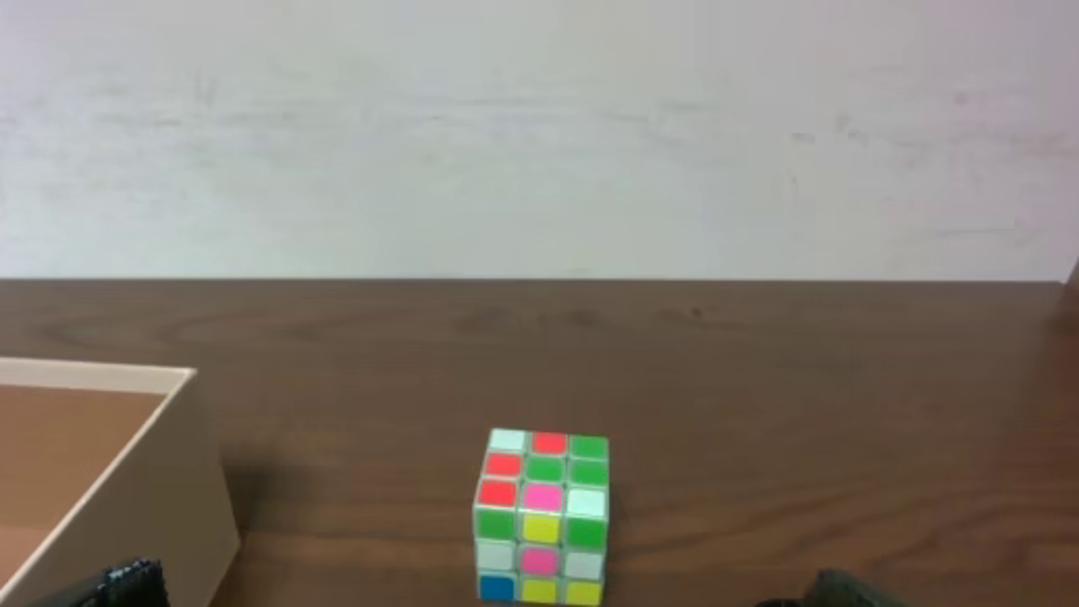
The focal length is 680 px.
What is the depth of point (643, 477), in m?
0.374
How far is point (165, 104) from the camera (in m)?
0.535
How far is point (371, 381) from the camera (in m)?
0.459
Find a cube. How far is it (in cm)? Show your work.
Pixel: (545, 481)
Opposite edges: (536, 601), (546, 433)
Apparent span = sqrt((546 - 536)^2 + (601 - 433)^2) = 168 px
Real span: about 7.4 cm
Depth = focal length * real span / apparent span = 680 * 7.4 / 168 = 30.0 cm
